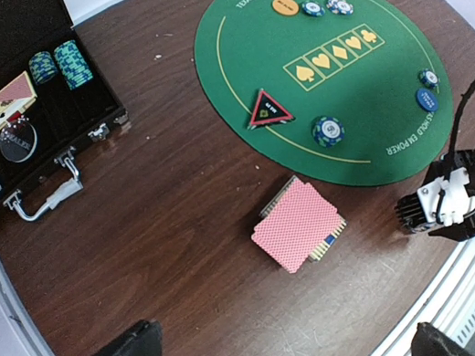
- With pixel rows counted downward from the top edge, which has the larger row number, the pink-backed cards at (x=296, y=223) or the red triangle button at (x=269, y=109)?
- the pink-backed cards
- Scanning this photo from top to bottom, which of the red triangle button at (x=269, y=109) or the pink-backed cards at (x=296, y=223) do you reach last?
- the pink-backed cards
